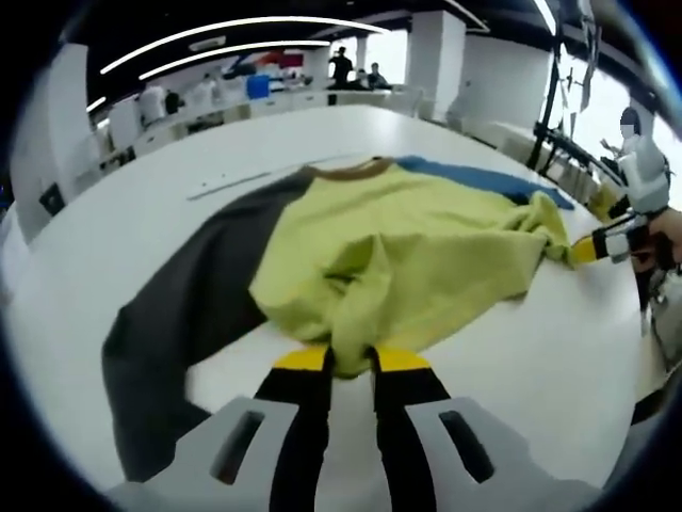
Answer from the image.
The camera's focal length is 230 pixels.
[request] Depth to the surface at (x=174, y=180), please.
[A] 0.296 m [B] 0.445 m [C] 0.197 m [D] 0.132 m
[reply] A
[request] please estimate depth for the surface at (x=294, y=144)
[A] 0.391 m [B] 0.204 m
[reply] A
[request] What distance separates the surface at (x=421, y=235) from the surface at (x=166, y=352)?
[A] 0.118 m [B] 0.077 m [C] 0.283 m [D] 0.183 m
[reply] D
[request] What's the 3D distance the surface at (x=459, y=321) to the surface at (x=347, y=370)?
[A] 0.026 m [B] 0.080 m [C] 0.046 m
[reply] B
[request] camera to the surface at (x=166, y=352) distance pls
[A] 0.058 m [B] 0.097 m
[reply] B
